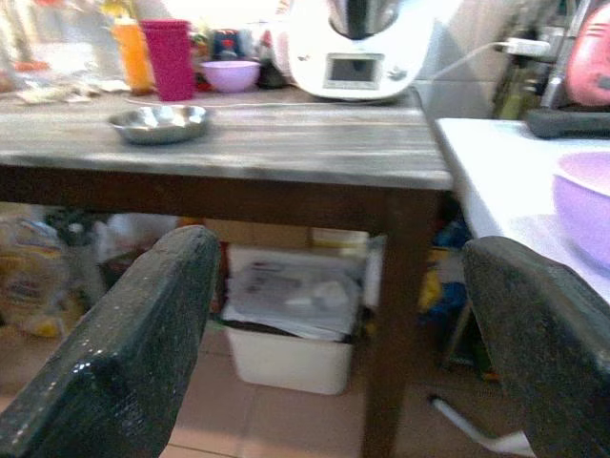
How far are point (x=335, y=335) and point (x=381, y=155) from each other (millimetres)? about 524 millimeters
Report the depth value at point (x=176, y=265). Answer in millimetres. about 76 millimeters
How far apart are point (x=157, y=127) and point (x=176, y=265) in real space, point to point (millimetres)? about 513 millimeters
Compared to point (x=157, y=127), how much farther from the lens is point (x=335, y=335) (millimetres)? about 362 millimeters
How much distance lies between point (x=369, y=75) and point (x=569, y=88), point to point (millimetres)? about 352 millimeters
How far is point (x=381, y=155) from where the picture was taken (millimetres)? about 511 millimeters
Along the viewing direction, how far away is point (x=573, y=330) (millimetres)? about 63 millimeters
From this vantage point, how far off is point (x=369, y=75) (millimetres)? about 788 millimeters
